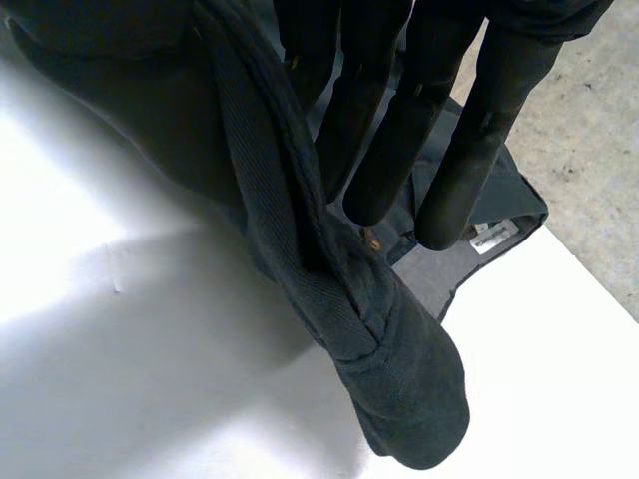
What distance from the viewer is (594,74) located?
53.5 cm

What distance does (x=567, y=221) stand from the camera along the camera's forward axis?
1.934 ft

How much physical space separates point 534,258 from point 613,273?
0.179 meters

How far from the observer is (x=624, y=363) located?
0.457 meters

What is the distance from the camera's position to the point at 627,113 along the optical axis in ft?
1.712

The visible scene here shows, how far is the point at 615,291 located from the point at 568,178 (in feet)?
0.590

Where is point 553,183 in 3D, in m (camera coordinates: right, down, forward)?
(0.360, -0.081, 0.591)

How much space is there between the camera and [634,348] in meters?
0.491

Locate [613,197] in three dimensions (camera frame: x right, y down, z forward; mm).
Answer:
(419, -55, 549)

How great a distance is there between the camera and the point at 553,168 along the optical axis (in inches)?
23.13

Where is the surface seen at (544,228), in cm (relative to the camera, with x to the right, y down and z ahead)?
(34.4, -1.2, 58.8)

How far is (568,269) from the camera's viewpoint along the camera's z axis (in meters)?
0.524

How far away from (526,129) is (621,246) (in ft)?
0.710

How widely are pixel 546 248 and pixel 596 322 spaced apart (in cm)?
10.8

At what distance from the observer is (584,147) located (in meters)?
0.558

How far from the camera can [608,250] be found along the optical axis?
0.566 m

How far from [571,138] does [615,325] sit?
26.6cm
